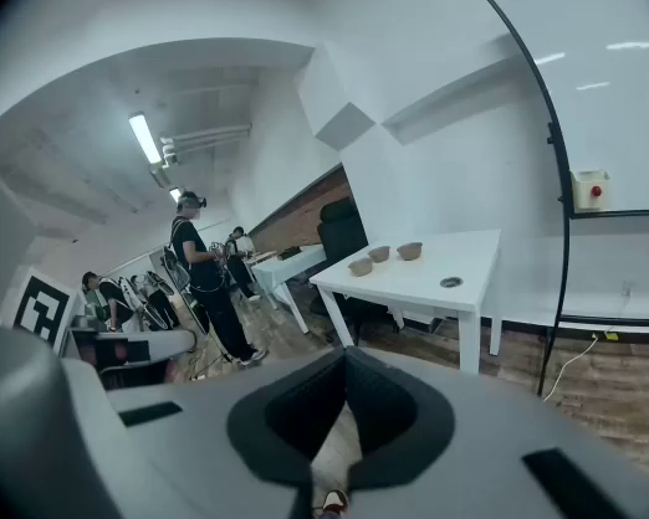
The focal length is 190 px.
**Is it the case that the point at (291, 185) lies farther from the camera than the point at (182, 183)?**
Nope

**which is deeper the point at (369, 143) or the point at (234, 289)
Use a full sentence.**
Between the point at (234, 289) and the point at (369, 143), the one that lies farther from the camera is the point at (234, 289).

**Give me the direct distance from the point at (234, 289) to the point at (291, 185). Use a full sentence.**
The vector from the point at (234, 289) to the point at (291, 185) has a length of 3.34 meters.

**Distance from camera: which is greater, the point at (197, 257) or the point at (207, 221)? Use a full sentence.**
Of the two, the point at (197, 257) and the point at (207, 221), the farther is the point at (207, 221).

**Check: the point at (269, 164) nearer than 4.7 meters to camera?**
Yep

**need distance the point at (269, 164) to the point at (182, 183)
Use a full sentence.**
In the real scene, the point at (269, 164) and the point at (182, 183) are separated by 3.00 meters, point to point.

